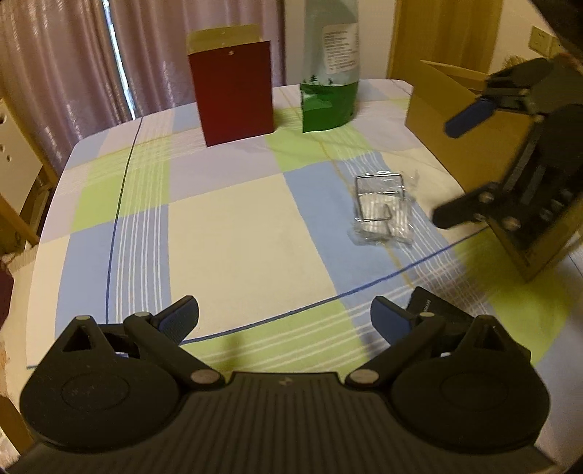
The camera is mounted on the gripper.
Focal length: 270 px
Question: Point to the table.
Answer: (237, 233)

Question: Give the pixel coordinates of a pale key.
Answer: not in view

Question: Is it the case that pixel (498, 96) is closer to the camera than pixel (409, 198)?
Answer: yes

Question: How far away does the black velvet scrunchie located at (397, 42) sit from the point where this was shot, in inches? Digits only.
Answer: not in this picture

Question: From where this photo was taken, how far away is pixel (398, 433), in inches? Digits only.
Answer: 1.6

